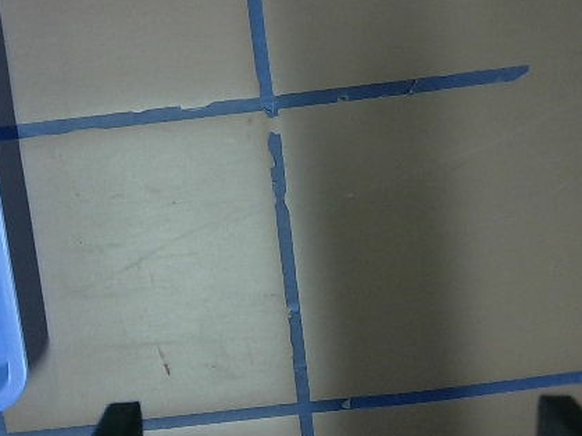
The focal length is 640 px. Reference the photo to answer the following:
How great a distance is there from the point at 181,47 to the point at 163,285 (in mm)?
176

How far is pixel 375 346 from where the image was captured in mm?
502

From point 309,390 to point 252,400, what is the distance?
1.78 inches

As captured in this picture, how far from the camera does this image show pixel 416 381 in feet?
1.67

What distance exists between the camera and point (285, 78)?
0.45 meters

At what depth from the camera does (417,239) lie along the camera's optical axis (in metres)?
0.48

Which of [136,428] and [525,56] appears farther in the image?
[525,56]

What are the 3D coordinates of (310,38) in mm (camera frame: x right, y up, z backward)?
(14, 126, -446)

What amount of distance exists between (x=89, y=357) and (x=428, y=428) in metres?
0.27

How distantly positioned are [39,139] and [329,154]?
0.689ft

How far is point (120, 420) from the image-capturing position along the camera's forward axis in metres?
0.14

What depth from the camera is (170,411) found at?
20.22 inches

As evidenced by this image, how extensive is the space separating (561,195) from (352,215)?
0.507 feet

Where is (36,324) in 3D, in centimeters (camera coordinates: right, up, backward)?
(-19.4, -8.1, -49.5)

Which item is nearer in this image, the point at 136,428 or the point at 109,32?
the point at 136,428

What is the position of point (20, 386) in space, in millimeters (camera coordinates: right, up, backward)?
(-197, -122, -474)

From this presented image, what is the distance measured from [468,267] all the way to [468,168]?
0.246 ft

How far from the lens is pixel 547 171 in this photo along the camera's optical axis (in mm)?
470

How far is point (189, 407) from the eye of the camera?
513mm

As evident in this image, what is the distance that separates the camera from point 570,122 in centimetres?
46.2

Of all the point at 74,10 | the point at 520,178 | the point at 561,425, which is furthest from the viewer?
the point at 520,178

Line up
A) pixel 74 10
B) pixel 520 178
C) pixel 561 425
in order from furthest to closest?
1. pixel 520 178
2. pixel 74 10
3. pixel 561 425

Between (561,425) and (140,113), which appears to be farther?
(140,113)
